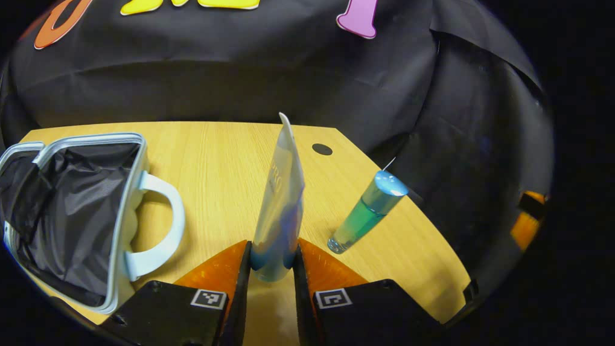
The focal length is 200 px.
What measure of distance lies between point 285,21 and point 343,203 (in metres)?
0.483

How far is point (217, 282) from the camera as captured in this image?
7.7cm

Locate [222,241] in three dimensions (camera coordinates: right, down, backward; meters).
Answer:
(-0.102, 0.100, -0.210)

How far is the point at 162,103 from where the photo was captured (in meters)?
0.347

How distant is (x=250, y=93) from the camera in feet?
1.432

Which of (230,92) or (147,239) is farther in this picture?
(230,92)

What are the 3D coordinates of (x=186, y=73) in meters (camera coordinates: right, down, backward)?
(-0.269, -0.261, -0.326)

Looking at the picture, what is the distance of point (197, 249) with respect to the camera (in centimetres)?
18.8

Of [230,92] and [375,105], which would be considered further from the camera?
[375,105]

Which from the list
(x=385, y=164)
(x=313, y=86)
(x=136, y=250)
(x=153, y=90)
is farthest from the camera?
(x=385, y=164)

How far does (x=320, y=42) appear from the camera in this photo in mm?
401

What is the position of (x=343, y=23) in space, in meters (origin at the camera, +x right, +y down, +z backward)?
(0.124, -0.455, -0.374)

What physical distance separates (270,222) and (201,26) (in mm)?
472

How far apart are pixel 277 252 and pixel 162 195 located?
0.225 metres

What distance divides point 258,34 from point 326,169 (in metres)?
0.394

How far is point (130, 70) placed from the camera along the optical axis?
23.9 centimetres

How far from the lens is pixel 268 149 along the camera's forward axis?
40.9 cm

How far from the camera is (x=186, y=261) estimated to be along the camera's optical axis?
0.556 ft

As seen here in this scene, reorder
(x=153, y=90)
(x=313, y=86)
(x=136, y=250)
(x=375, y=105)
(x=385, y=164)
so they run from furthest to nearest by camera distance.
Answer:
1. (x=385, y=164)
2. (x=375, y=105)
3. (x=313, y=86)
4. (x=153, y=90)
5. (x=136, y=250)

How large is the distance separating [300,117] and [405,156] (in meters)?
0.439

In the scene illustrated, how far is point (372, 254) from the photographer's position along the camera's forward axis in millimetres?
256

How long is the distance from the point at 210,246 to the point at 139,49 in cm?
49.3

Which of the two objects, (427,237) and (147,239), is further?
(427,237)
